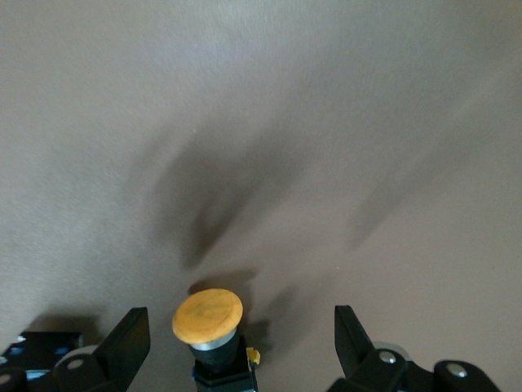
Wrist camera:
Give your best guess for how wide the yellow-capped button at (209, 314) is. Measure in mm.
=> 39
